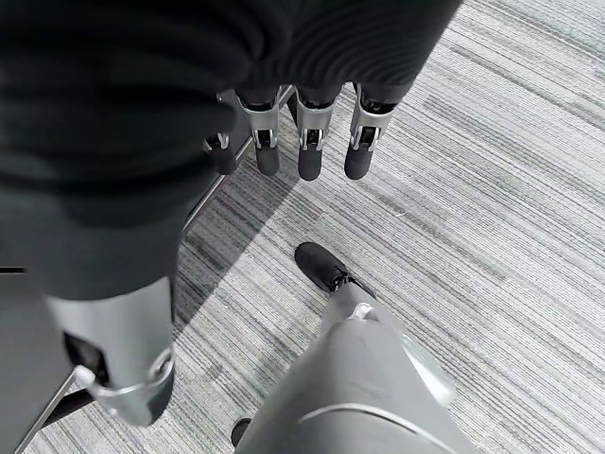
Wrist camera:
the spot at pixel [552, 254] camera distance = 52.0 cm
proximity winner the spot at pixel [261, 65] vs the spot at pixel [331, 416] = The spot at pixel [261, 65]
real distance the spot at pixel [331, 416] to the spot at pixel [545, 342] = 57.4 cm
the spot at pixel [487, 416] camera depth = 50.6 cm
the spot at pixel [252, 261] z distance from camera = 61.7 cm
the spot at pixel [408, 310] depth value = 54.9 cm
